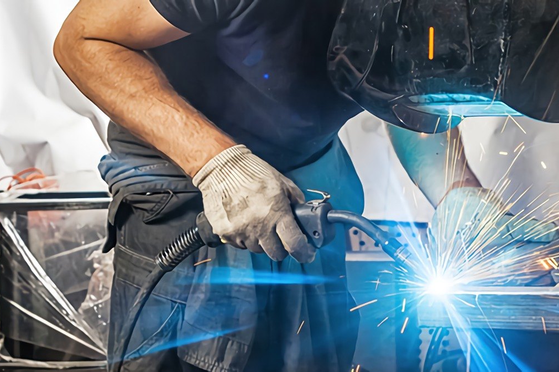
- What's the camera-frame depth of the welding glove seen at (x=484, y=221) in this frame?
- 96.4cm.
